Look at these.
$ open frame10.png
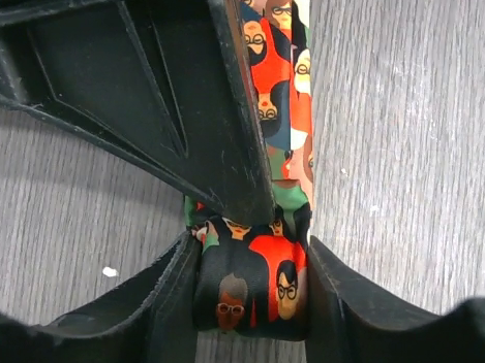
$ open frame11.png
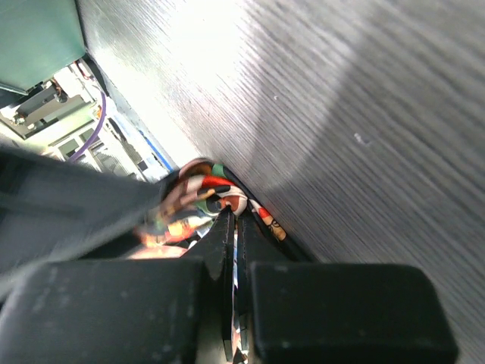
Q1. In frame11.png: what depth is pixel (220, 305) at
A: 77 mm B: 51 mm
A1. B

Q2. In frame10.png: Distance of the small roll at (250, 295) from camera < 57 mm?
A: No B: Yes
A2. A

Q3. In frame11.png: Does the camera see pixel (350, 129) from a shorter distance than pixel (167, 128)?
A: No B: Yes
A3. B

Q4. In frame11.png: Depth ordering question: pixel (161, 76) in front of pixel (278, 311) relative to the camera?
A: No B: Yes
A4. A

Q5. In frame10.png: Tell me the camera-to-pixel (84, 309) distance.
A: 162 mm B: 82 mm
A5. B

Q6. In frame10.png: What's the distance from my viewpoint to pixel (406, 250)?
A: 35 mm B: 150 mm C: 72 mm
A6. B

